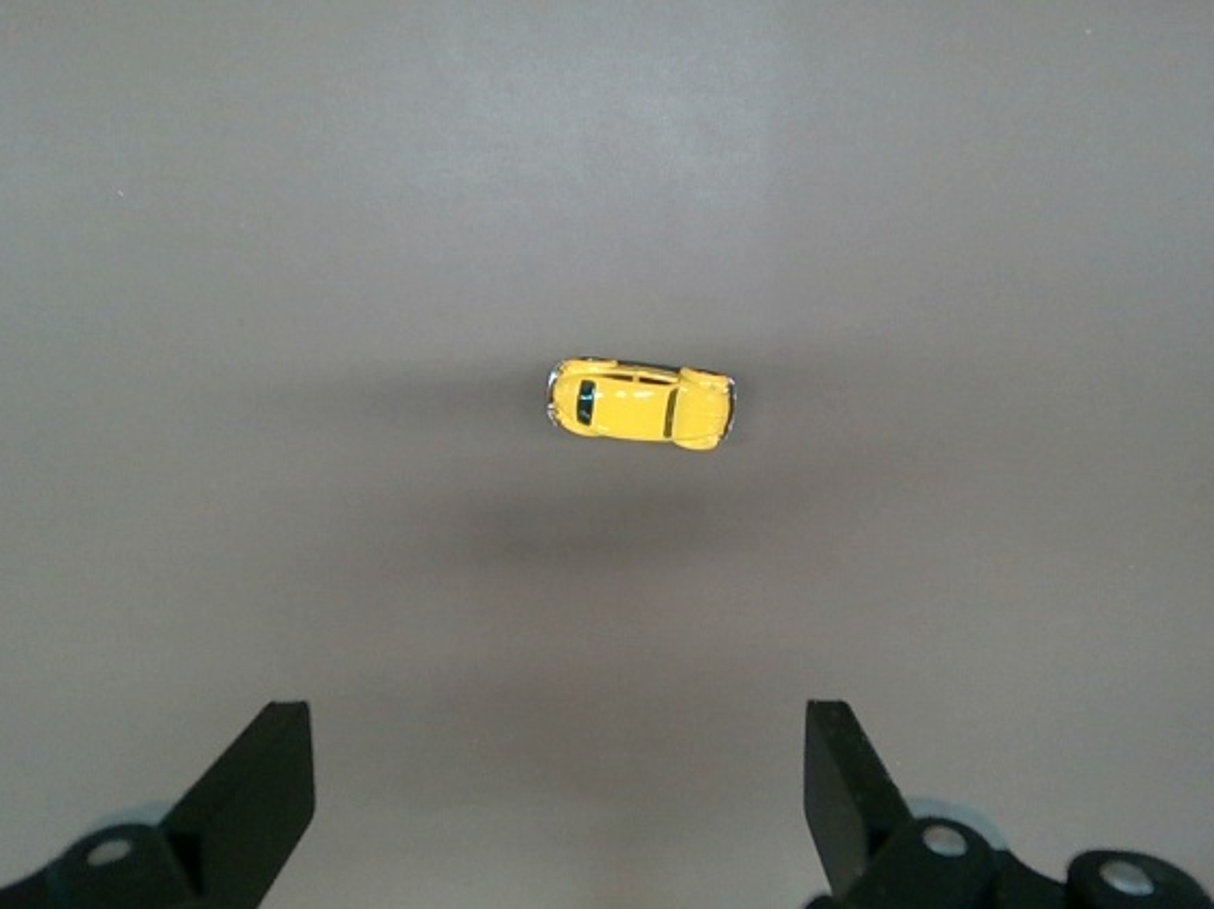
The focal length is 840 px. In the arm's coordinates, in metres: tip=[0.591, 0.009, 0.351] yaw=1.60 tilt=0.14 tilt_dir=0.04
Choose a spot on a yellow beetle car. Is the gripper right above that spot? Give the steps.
Yellow beetle car: at (599, 398)
Spot straight below the gripper: (594, 377)
Offset right in the image ≈ 0.003 m
Offset up in the image ≈ -0.012 m
Image right, in the arm's axes = (cos(yaw), sin(yaw)) = (cos(1.60), sin(1.60)) = (-0.029, 1.000)
Image up, in the arm's axes = (-sin(yaw), cos(yaw)) = (-1.000, -0.029)
Move = offset right × image right + offset up × image up = 0.003 × (-0.029, 1.000) + (-0.012) × (-1.000, -0.029) = (0.012, 0.003) m
Goal = tip + move = (0.591, 0.009) + (0.012, 0.003) = (0.603, 0.012) m
Distance to move = √(0.012² + 0.003²) = 0.012 m
Lined up (within 0.02 m)? 0.012 < 0.02, so yes
